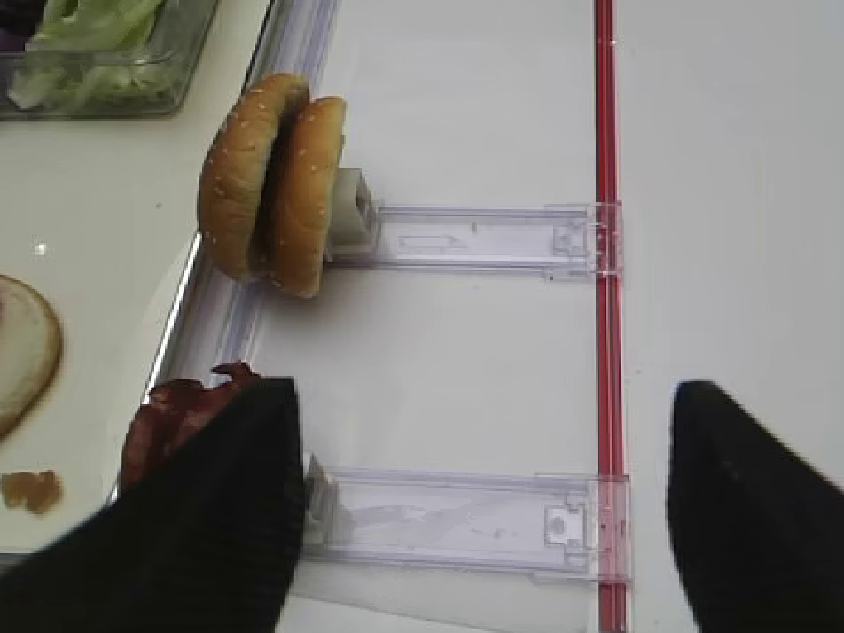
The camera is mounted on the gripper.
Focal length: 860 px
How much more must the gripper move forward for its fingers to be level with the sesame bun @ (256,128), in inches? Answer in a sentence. Measured along the approach axis, the fingertips are short of the sesame bun @ (256,128) by 9 in.
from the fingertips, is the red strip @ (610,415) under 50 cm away yes
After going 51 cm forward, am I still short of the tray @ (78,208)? no
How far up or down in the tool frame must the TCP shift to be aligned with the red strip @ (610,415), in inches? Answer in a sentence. The up/down offset of the red strip @ (610,415) from the tool axis, in the gripper frame, is 5 in down.
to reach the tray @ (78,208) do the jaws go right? no
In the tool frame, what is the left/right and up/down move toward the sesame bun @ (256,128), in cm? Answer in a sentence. The in-plane displacement from the gripper axis to the sesame bun @ (256,128) amounts to 9 cm left and 2 cm down.
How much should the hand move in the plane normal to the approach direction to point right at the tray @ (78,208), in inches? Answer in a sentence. To line the gripper up with the tray @ (78,208) in its own frame, it should move 8 in left and 3 in down.
